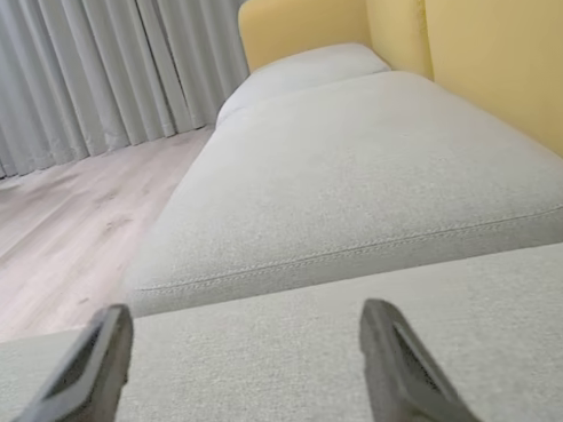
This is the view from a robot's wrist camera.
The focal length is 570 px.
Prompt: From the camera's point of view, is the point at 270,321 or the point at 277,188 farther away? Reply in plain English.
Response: The point at 277,188, I'd say.

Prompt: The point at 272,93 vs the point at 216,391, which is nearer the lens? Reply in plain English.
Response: The point at 216,391, I think.

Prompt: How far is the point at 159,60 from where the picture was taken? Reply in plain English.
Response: I'd estimate 3623 millimetres.

